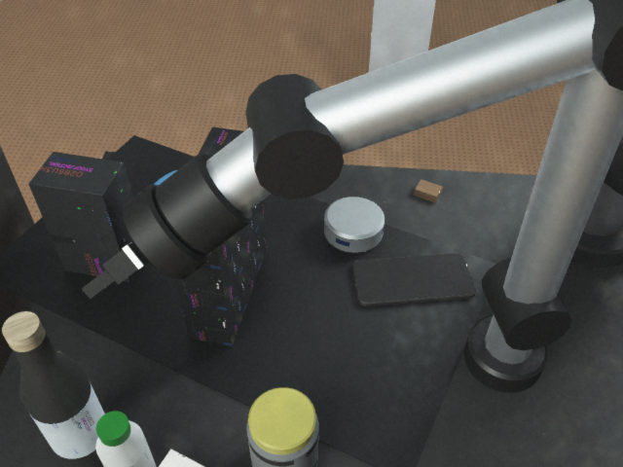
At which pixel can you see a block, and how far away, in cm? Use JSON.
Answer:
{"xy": [427, 191], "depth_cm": 98.2}

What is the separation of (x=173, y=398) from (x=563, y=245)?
460 millimetres

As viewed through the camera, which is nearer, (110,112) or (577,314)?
(577,314)

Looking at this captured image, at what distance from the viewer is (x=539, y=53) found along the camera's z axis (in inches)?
17.99

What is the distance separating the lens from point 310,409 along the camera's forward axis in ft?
2.11

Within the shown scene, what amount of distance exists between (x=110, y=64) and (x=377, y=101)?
8.038 ft

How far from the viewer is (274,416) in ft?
2.09

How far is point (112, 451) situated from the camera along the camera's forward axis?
2.028ft

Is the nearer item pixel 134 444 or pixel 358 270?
pixel 134 444

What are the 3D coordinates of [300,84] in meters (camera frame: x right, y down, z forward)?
(-0.009, -0.121, 0.528)

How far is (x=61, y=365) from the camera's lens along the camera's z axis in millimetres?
591

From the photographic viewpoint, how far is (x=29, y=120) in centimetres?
243.3

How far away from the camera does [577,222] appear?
58.0cm

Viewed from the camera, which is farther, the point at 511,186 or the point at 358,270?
the point at 511,186

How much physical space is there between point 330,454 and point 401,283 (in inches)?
9.95

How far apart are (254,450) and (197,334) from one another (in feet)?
0.67

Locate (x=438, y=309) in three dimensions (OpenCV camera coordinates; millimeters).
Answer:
(165, 99, 845)

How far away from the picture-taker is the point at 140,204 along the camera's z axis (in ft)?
1.74

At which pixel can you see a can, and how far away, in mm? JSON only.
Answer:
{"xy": [353, 224], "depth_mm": 902}
